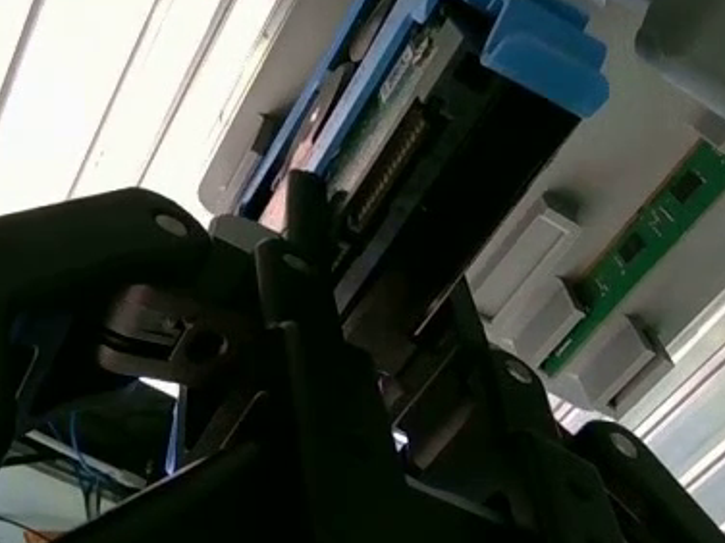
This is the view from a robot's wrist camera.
- estimated depth of the spot at (139,318): 0.105 meters
- range to the spot at (724,447): 0.373 meters
- the spot at (525,486) observed depth: 0.097 meters
- the spot at (378,322) range from camera: 0.142 meters
